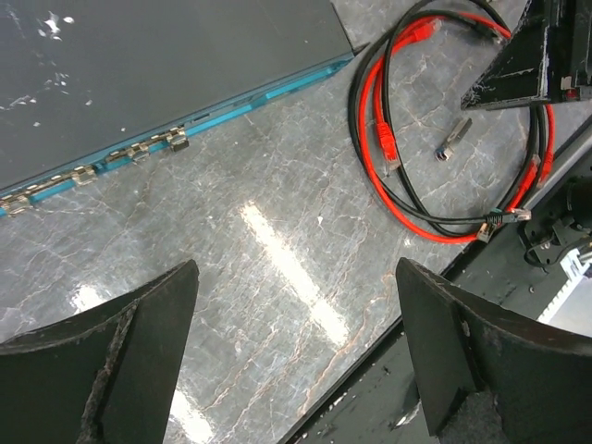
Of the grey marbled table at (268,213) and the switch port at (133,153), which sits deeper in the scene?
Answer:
the grey marbled table
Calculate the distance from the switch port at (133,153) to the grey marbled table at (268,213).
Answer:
112 millimetres
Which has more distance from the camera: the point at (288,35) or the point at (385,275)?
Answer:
the point at (385,275)
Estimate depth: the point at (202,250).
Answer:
283 millimetres
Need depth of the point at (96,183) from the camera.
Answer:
258 millimetres
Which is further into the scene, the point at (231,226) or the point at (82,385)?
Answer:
the point at (231,226)
